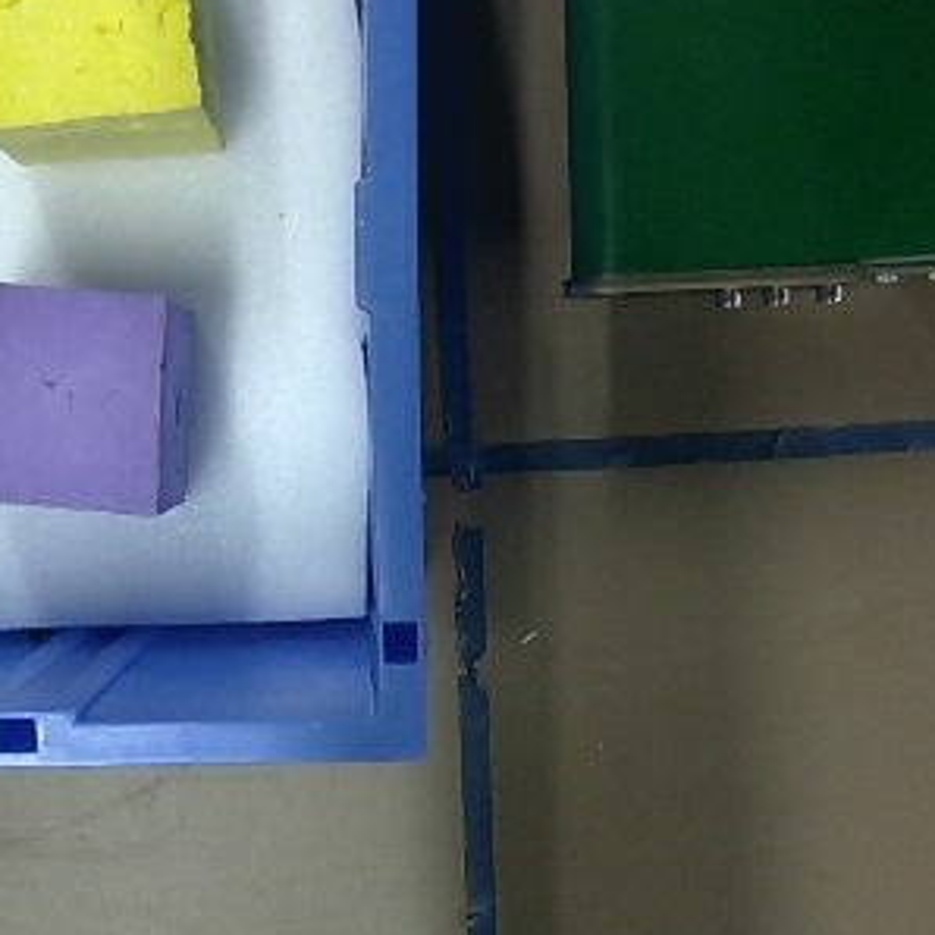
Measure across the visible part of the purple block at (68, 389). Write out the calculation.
Actual span ≈ 6.1 cm
Endpoints: (60, 510), (76, 288)
Apparent span = √((76 - 60)² + (510 - 288)²) = 223 px
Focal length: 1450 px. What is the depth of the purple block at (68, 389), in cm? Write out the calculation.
Distance = focal length · actual span / apparent span = 1450 · 6.1 / 223 = 39.7 cm
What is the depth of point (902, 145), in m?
0.398
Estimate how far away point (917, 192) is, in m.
0.400
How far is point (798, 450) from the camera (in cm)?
47.8
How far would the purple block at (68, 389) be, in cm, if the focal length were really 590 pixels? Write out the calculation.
Distance = focal length · actual span / apparent span = 590 · 6.1 / 223 = 16.1 cm
